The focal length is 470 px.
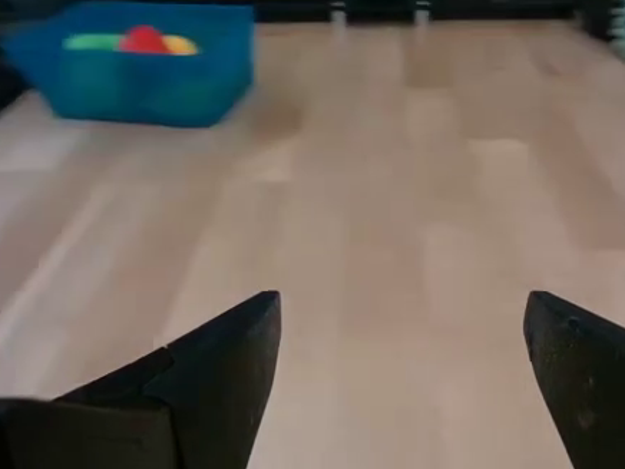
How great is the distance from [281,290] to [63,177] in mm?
215

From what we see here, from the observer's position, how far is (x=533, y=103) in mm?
403

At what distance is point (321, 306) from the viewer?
0.828 ft

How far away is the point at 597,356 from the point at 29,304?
0.939 ft

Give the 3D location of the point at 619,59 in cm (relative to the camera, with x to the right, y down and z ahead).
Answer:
(33.1, -18.9, 46.2)

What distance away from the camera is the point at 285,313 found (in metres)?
0.25

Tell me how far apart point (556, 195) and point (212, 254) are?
0.23 m

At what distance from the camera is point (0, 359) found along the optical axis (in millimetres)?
248

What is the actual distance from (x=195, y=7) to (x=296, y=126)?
170 millimetres

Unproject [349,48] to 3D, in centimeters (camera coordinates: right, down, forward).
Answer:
(4.4, -21.6, 53.5)

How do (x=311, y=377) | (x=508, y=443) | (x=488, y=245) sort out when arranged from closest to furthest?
(x=508, y=443) → (x=311, y=377) → (x=488, y=245)

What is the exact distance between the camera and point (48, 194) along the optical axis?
14.03 inches

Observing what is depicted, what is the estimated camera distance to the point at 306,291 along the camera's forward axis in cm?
26.1

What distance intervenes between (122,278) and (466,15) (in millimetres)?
529

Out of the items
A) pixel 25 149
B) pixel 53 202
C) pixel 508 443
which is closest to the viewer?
pixel 508 443

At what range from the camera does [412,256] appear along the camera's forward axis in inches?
10.79

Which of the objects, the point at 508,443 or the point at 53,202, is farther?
the point at 53,202

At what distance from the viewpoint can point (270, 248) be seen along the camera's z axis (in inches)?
11.43

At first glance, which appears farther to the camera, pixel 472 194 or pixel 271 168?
pixel 271 168

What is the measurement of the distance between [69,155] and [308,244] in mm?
231

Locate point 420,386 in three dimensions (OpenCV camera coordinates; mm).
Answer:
(50, 70, 210)

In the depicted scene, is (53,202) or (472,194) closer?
(472,194)

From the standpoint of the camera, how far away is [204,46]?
1.559ft
